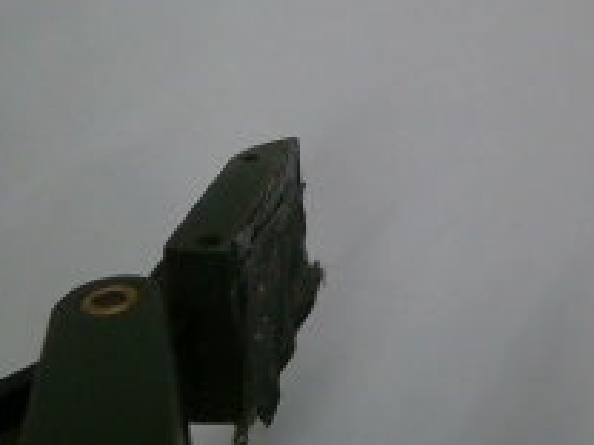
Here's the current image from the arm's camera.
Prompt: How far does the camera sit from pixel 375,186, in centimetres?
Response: 17.0 centimetres.

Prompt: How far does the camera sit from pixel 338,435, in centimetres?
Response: 14.4 centimetres.

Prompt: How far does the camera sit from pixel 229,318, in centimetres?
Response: 7.5 centimetres.

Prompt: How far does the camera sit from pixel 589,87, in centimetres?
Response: 19.9 centimetres.

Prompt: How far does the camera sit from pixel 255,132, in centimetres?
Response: 17.0 centimetres.

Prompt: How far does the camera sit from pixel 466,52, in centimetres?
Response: 19.5 centimetres.

